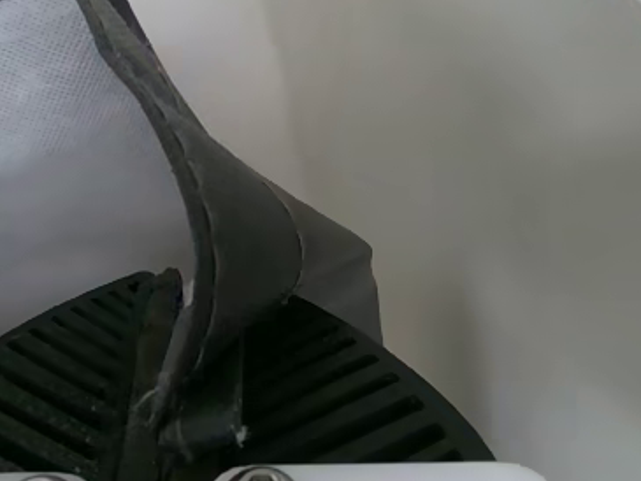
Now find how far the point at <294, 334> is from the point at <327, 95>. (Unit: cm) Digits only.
27.5
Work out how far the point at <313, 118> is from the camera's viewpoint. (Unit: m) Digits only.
0.404
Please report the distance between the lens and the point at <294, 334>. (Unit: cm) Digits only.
10.0
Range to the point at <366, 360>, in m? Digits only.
0.096
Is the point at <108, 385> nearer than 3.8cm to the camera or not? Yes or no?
No.
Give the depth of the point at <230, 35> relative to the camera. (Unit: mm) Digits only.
402
